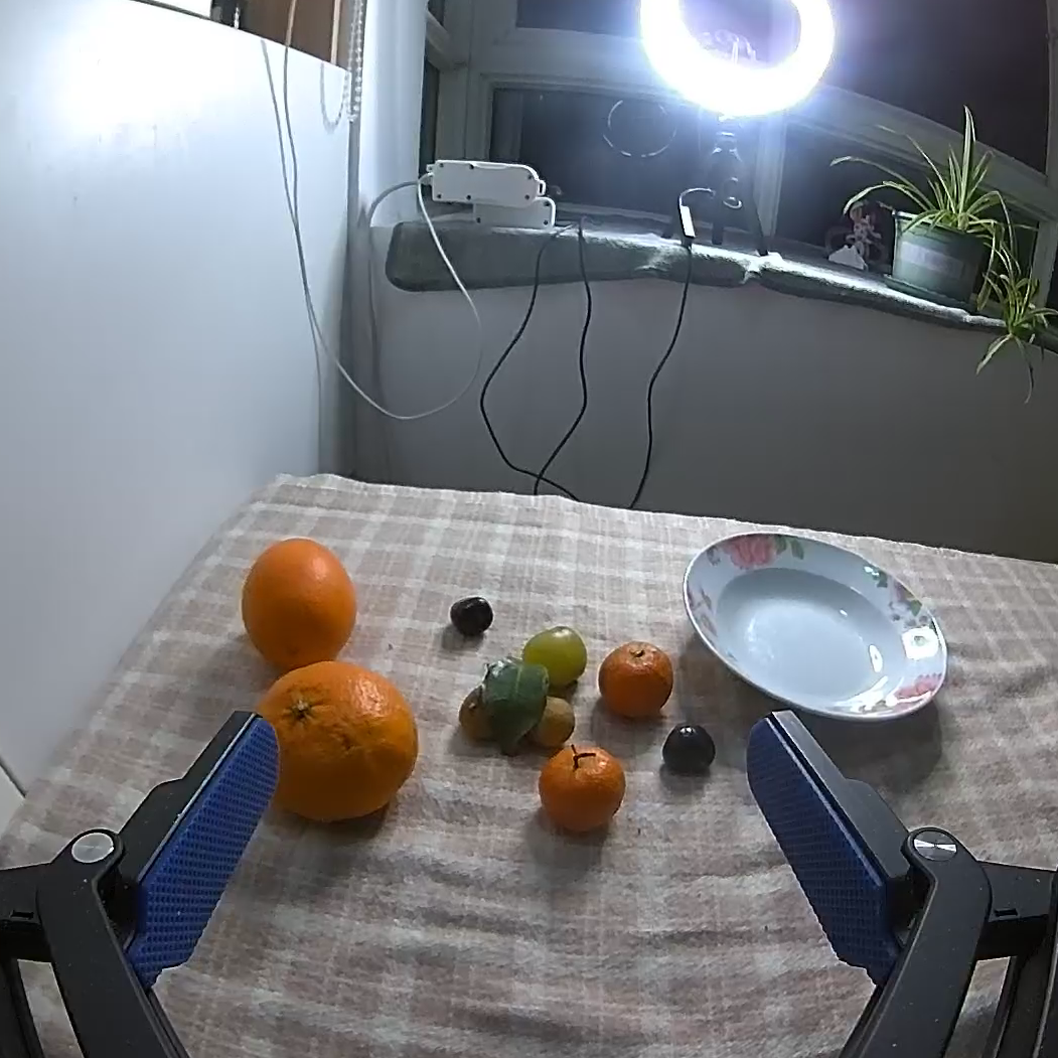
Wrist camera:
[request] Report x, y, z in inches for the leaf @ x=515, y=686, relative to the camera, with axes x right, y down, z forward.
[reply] (0.1, 2.7, 11.6)
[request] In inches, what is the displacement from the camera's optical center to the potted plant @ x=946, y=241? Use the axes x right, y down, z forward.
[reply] (22.7, -15.8, 23.5)
